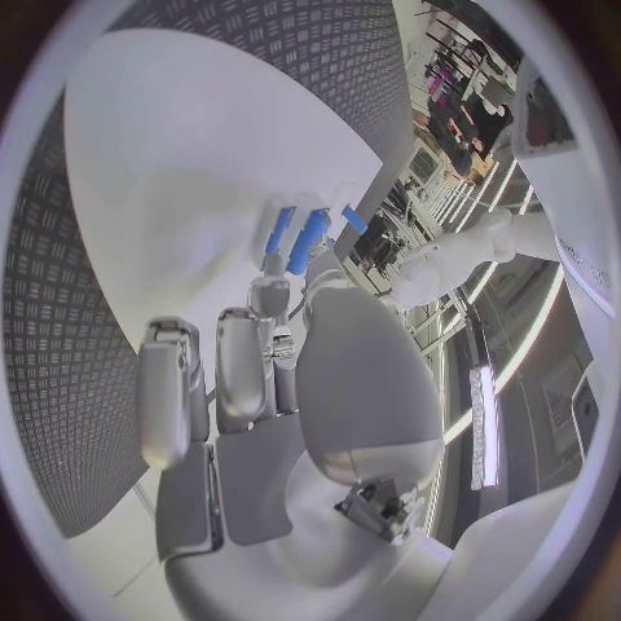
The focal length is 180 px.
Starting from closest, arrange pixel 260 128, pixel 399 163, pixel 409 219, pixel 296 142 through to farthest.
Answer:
pixel 260 128 → pixel 296 142 → pixel 399 163 → pixel 409 219

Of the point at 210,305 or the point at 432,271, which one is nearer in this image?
the point at 210,305

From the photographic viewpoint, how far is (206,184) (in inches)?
2.85

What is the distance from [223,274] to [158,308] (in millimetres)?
56

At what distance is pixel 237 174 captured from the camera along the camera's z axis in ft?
0.274

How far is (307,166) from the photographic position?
0.126 metres

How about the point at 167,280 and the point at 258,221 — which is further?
the point at 258,221

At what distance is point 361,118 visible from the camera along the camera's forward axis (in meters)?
0.132

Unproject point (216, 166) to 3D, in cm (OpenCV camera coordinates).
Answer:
(-4.4, -5.8, 7.0)

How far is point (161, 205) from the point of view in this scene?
0.192 feet

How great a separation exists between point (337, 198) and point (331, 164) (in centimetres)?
6.6

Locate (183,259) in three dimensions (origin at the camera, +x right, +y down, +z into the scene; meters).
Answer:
(-0.074, -0.024, 0.089)

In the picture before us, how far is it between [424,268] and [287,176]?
35.5 centimetres

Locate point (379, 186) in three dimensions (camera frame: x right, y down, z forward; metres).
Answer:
(0.191, -0.249, 0.378)

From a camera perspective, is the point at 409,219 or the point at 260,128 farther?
the point at 409,219

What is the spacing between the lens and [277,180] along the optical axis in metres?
0.112

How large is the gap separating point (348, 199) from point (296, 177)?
0.160m

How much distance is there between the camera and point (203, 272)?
0.368ft

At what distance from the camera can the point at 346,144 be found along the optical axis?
0.145m

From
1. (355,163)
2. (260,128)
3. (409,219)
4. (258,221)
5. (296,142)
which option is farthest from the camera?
(409,219)

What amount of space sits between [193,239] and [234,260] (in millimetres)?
48

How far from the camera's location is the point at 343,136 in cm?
13.2

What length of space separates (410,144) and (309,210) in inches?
18.48
